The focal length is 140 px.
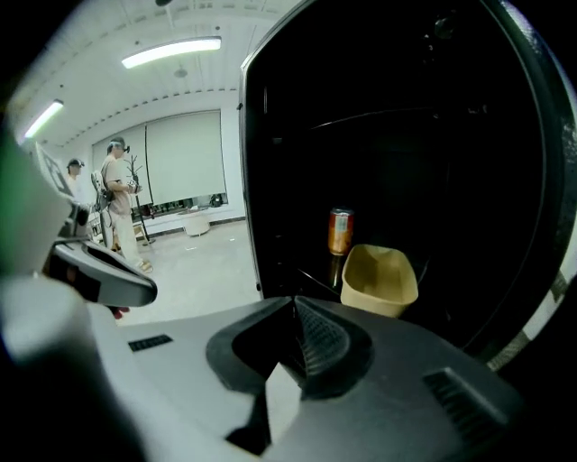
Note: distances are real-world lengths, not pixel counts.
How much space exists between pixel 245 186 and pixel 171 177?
3343 mm

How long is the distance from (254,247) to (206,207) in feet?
9.672

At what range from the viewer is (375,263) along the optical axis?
10.55 inches

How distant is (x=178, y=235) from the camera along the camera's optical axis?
88.62 inches

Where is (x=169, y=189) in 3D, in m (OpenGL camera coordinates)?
(-2.644, 0.874, -2.279)

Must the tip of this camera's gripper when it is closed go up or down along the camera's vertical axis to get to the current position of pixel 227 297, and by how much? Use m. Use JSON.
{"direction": "down", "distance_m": 0.470}

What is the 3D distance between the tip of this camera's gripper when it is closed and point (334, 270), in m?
0.221

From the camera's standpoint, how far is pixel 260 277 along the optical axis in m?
0.304

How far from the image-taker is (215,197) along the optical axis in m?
2.725

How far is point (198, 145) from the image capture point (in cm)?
227.3

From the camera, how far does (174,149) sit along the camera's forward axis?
2.088 m

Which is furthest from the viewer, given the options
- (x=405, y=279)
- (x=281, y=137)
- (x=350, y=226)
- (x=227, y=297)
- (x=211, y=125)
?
(x=211, y=125)

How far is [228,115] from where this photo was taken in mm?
2235

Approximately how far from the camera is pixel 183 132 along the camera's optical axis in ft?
6.718

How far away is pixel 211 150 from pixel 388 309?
3.423 metres

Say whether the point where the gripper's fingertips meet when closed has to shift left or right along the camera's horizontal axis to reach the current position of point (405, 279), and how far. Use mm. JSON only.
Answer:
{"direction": "right", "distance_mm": 200}

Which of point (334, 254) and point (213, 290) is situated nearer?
point (334, 254)

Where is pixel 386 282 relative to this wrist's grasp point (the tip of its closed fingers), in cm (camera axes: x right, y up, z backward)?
(18.8, -4.9, -11.3)

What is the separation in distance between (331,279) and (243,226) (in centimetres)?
248.6

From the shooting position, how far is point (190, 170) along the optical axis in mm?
2359

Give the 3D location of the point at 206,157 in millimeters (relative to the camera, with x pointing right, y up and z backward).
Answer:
(-1800, 1531, -2414)

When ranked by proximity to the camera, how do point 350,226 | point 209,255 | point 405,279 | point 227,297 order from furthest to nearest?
point 209,255 → point 227,297 → point 350,226 → point 405,279

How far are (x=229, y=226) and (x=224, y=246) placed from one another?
3.299ft

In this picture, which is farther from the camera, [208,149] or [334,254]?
[208,149]

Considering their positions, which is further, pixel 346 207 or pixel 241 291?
pixel 241 291

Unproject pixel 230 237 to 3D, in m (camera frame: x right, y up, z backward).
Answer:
(-0.995, -0.133, -2.089)

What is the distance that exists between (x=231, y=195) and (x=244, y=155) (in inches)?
114.98
